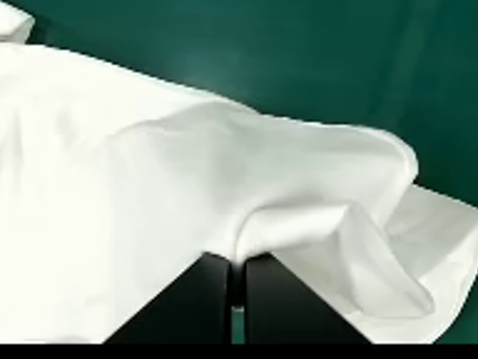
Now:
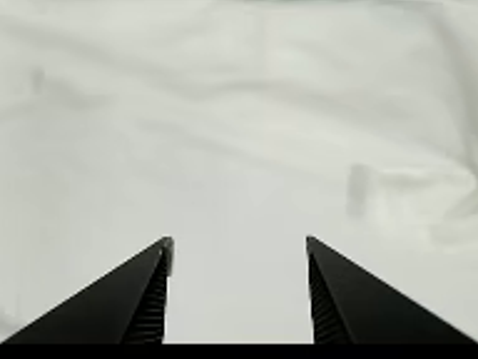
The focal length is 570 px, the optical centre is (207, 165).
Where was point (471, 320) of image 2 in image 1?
out of view
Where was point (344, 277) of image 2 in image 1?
on the gripper
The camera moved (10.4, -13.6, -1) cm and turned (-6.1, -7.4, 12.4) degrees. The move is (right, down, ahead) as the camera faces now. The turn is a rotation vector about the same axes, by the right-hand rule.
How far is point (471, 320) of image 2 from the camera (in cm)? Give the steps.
In image 1: out of view, so can't triangulate
Depth ≈ 32.5 cm
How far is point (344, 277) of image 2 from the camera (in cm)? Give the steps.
In image 1: it moves with the camera, so can't triangulate
Depth ≈ 13.4 cm
